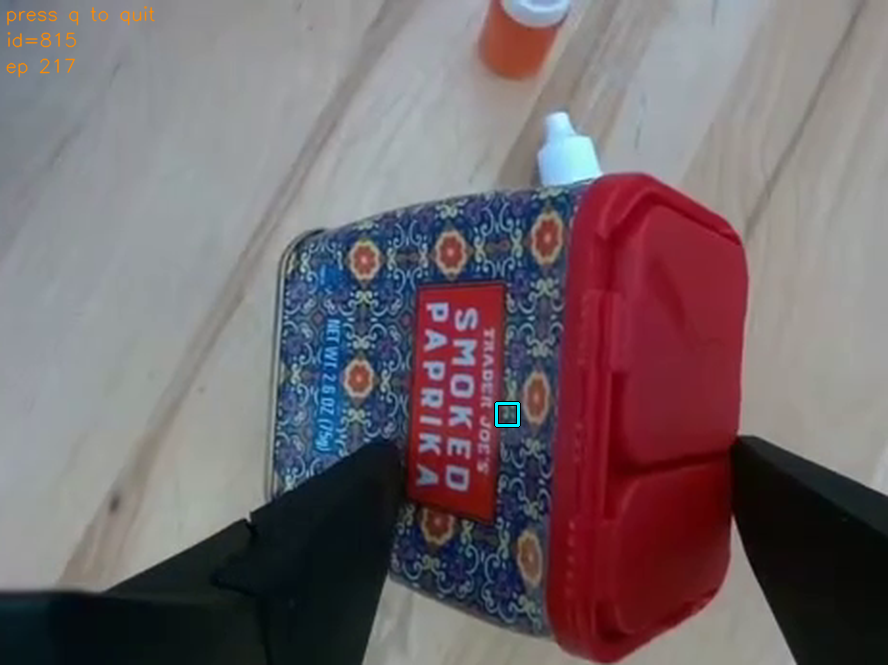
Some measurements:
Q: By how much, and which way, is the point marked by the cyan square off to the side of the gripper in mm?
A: left: 9 mm
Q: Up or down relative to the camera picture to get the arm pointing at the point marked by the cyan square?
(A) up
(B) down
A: A
